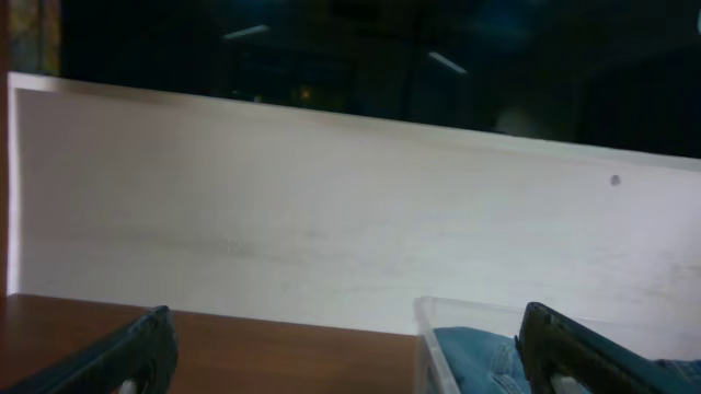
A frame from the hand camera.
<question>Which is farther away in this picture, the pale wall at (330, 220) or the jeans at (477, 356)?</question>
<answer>That would be the pale wall.</answer>
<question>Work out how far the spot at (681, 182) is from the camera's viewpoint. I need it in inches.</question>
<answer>It's about 25.5 inches away.</answer>
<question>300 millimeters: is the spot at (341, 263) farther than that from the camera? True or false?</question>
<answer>true</answer>
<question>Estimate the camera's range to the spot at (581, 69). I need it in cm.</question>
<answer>It's 69.2 centimeters away.</answer>
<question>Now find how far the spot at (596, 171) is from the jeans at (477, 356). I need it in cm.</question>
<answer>It comes to 45.6 centimeters.</answer>
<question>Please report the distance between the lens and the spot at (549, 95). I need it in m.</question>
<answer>The depth is 0.695 meters.</answer>
